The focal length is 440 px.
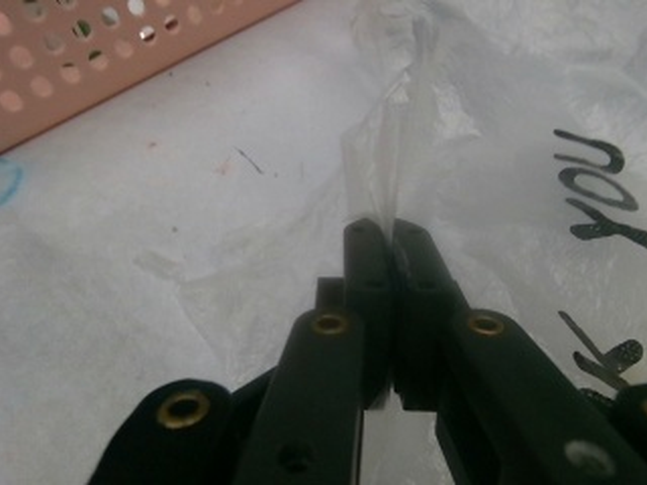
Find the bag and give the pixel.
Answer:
(405, 122)

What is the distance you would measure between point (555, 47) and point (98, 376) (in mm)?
258

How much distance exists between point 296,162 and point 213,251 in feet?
0.183

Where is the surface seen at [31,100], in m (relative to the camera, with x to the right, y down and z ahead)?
(-0.140, -0.069, 0.218)

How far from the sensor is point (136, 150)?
0.216 m

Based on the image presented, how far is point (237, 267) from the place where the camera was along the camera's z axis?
16.5 centimetres

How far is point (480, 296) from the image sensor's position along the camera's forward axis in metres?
0.135

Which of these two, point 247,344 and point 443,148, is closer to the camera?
point 247,344

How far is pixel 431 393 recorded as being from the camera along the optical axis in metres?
0.078

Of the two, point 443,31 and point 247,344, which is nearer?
point 247,344

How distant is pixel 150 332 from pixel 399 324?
10.3 cm

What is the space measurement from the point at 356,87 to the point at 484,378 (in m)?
0.196

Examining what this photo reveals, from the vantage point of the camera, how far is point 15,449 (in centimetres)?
13.4

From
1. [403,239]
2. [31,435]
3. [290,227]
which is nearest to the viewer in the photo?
[403,239]

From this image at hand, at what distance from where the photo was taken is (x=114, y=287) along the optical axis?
166 mm

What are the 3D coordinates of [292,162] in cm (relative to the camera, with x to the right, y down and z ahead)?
(-1.4, -3.6, 19.8)

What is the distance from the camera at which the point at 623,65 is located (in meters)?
0.210

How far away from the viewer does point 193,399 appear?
61mm
